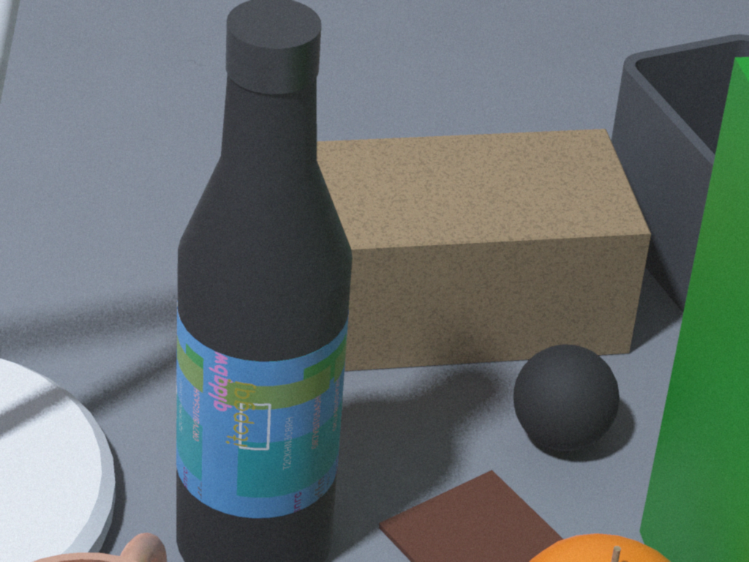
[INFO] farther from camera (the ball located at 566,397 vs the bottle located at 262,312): The ball
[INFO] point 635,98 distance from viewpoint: 93.1 cm
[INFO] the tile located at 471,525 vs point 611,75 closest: The tile located at 471,525
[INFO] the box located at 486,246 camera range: 85.6 cm
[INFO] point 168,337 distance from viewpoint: 89.7 cm
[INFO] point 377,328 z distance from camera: 87.5 cm
